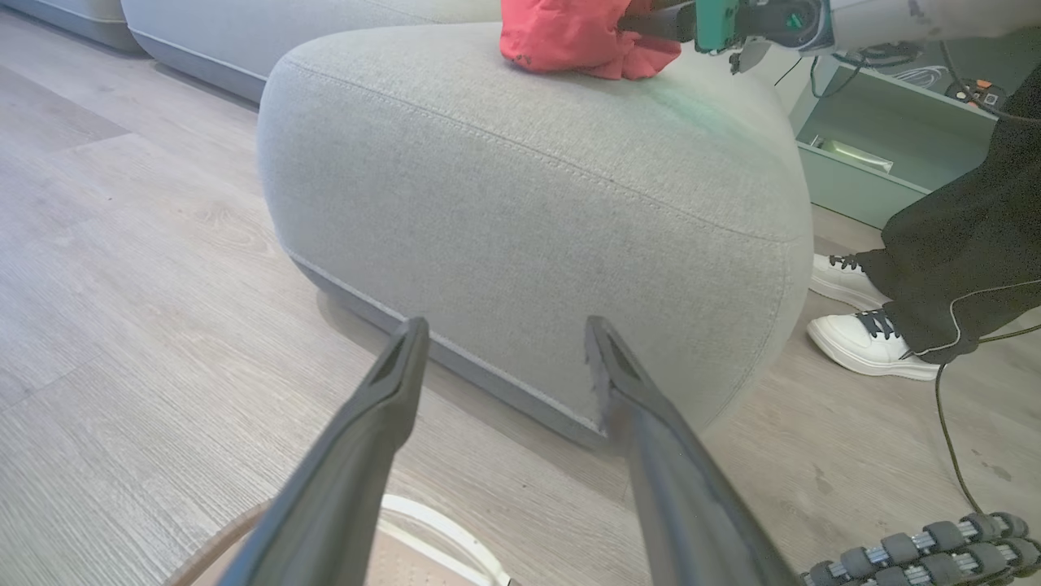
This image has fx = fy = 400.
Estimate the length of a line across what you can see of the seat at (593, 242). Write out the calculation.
True span ≈ 53.4 cm
Edge pixels: (263, 191), (810, 277)
Span in pixels = √((810 - 263)² + (277 - 191)²) = 554 px
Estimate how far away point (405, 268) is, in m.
0.392
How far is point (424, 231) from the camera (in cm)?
35.9
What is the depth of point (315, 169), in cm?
38.2
